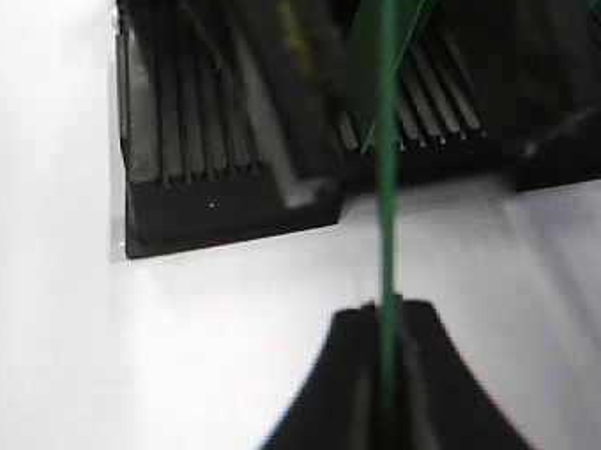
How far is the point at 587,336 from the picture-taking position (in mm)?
349

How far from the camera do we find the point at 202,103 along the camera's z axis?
0.400 meters

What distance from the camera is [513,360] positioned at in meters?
0.343

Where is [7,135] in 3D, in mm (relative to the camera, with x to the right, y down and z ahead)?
(-142, -45, 437)

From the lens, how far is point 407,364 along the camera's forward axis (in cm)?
9.7

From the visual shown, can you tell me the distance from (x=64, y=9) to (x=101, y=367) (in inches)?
9.42

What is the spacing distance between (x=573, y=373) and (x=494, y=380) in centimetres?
3.1

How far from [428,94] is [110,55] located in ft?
0.599

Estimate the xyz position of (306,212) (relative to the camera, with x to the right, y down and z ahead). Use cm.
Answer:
(0.3, -0.6, 38.8)

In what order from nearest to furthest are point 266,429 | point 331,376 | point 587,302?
point 331,376, point 266,429, point 587,302

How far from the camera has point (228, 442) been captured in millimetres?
330

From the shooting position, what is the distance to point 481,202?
39.5cm

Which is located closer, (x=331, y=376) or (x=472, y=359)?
(x=331, y=376)

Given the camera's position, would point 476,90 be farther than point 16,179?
No

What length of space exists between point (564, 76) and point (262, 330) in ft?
0.893

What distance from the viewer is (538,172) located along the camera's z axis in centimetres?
39.7

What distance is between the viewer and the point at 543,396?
334mm

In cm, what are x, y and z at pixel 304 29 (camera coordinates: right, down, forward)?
(0.0, -2.2, 9.8)

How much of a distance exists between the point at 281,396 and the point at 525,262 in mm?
119

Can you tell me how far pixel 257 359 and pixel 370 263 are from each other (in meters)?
0.064

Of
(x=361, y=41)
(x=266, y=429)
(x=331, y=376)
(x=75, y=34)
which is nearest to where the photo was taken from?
(x=331, y=376)

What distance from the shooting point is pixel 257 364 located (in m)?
0.349

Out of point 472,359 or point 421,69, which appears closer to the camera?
point 472,359
